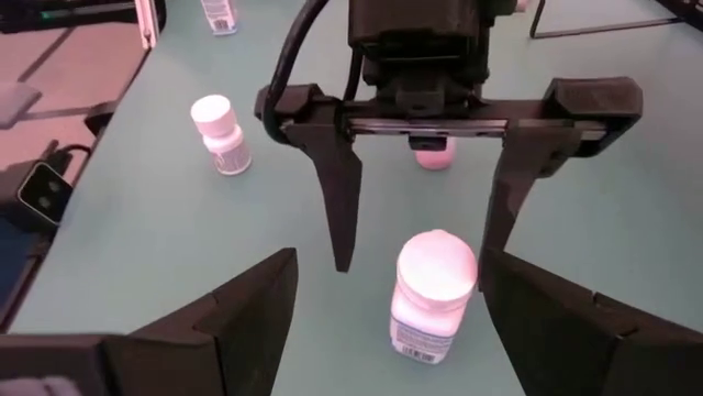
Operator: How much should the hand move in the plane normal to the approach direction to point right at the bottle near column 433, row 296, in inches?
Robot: Right by 1.0 in; down by 1.7 in.
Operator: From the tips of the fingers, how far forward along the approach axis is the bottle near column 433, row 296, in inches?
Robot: 1.7 in.
